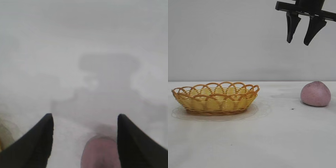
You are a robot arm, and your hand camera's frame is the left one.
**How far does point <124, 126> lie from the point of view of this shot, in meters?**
0.103 meters

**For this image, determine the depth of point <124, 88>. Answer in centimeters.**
28.1 centimeters

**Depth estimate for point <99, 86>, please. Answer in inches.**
11.3 inches

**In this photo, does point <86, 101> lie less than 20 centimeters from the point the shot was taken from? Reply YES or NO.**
NO

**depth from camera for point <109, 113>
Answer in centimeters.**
28.4 centimeters

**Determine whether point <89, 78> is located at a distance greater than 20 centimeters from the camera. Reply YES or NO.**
YES

